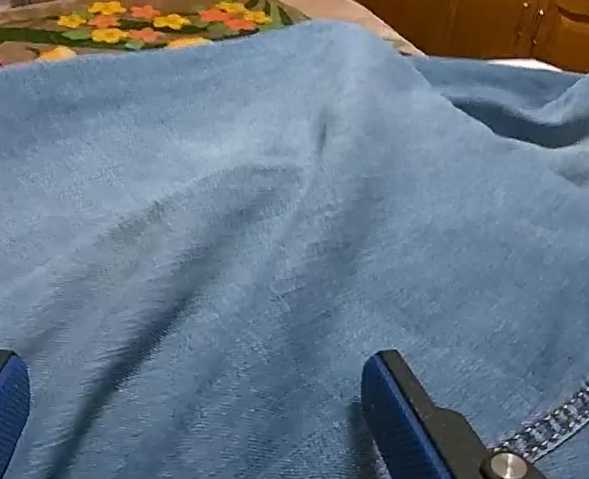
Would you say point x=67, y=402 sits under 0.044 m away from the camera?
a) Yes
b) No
b

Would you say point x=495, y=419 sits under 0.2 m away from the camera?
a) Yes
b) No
a

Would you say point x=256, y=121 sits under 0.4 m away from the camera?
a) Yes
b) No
a

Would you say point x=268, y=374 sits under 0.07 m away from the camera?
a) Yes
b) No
b

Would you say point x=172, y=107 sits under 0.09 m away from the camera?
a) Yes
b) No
b

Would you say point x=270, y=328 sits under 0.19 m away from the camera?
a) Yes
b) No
a

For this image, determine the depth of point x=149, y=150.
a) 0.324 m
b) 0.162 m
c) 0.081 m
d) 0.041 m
b

